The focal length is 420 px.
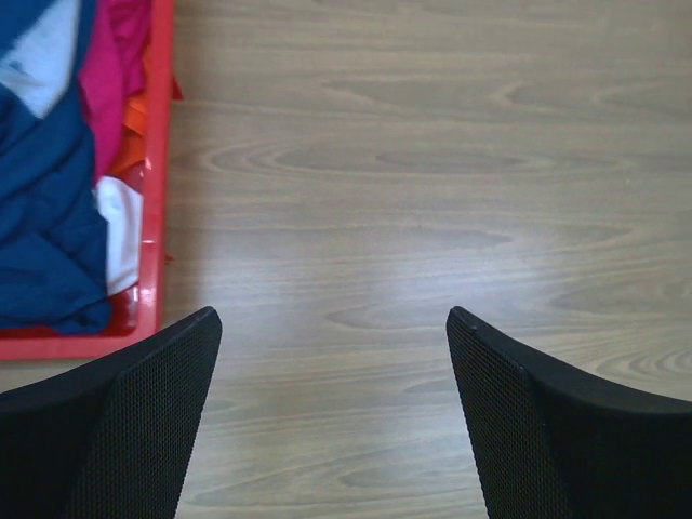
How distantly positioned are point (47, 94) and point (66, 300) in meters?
0.147

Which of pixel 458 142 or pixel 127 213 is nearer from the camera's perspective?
pixel 127 213

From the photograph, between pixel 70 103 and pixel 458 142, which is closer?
pixel 70 103

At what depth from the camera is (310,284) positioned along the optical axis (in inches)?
14.69

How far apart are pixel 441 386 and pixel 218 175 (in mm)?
273

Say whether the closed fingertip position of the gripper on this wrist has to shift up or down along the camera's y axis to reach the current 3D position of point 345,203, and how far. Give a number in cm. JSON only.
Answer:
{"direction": "up", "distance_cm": 7.5}

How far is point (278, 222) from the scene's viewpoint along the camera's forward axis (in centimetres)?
37.8

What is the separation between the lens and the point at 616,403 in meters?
0.067

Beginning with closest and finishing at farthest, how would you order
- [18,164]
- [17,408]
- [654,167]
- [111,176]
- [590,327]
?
[17,408] → [18,164] → [111,176] → [590,327] → [654,167]

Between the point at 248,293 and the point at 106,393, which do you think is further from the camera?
the point at 248,293

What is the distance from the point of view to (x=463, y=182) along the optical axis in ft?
1.348

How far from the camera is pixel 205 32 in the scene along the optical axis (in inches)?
15.59

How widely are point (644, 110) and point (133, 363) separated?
0.554m

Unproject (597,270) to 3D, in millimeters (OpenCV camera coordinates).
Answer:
(248, 6, 418)

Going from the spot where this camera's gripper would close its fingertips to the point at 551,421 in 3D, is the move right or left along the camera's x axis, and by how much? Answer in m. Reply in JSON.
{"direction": "right", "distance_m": 0.042}

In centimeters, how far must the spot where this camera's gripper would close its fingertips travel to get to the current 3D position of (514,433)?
7.4

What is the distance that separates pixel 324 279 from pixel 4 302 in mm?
231

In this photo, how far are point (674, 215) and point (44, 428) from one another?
21.58 inches

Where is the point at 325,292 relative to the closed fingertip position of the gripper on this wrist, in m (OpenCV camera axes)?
(-0.014, 0.006, 0.225)

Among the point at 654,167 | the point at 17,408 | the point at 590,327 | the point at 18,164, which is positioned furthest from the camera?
the point at 654,167

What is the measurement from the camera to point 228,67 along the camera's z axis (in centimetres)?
39.4

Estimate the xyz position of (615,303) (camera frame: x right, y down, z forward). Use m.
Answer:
(0.265, 0.038, 0.416)

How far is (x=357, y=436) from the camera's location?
14.12 inches

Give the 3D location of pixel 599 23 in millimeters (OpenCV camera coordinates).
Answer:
(280, -269, 467)

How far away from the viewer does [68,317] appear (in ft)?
0.996

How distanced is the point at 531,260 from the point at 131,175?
1.222ft

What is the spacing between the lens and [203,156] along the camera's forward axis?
0.377m
